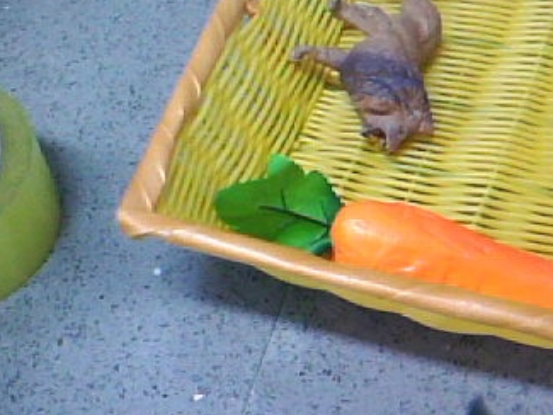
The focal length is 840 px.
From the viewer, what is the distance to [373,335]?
1.197 feet

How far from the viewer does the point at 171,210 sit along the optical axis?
1.102ft

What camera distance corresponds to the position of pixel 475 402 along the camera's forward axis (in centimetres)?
33.2

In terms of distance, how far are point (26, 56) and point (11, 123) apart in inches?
4.13

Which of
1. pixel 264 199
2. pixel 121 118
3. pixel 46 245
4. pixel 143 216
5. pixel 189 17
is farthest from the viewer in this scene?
pixel 189 17

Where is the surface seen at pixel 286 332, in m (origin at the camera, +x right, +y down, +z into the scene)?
(0.005, 0.055, 0.367)

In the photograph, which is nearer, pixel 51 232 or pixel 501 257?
pixel 501 257

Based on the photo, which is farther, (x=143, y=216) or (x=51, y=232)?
(x=51, y=232)

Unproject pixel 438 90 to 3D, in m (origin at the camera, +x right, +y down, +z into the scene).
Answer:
(0.083, -0.060, 0.439)

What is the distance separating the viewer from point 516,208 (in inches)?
15.39

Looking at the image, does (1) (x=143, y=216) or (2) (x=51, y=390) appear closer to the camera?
(1) (x=143, y=216)

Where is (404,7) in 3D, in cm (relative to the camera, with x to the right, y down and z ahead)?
(6.5, -10.1, 43.8)

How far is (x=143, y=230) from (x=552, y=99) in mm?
232

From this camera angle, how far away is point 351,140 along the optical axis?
420 millimetres

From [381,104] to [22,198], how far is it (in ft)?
0.555

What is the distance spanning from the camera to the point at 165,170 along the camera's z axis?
0.341 m

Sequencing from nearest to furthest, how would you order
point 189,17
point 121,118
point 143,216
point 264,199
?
1. point 143,216
2. point 264,199
3. point 121,118
4. point 189,17

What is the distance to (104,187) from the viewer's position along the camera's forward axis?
42.1 centimetres

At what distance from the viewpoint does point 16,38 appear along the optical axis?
48.6 centimetres

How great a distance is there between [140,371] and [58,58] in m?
0.204

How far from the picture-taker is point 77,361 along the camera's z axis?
36.3 centimetres

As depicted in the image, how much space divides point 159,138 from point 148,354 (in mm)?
95

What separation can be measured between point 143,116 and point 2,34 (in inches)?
4.23
